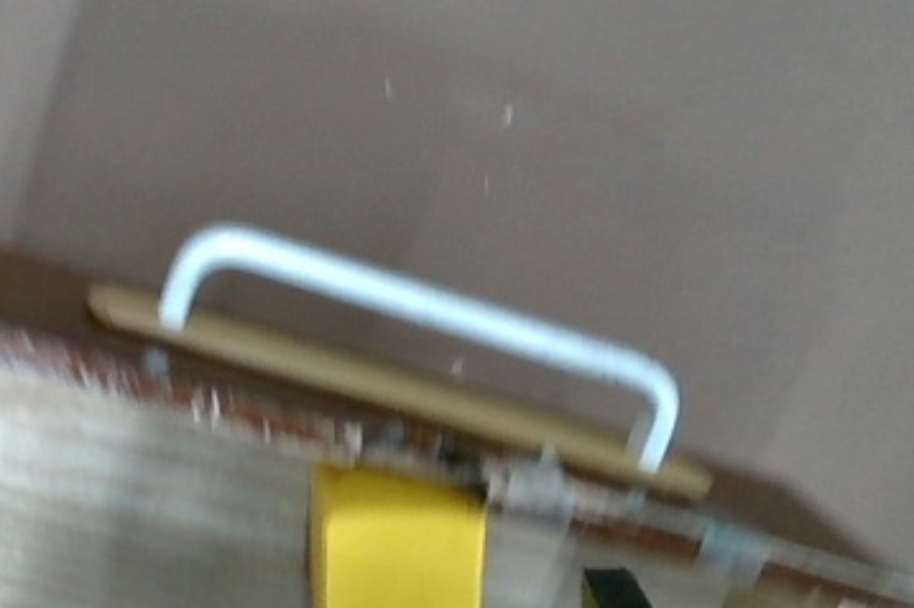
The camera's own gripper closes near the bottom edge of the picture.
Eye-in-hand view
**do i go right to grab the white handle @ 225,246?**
No.

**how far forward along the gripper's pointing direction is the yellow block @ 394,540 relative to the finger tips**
12.3 cm.

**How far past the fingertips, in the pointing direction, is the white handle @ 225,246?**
12.8 cm.

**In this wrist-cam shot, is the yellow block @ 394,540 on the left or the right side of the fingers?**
Right.

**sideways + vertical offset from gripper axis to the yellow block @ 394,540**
2.2 cm to the right and 4.6 cm down.

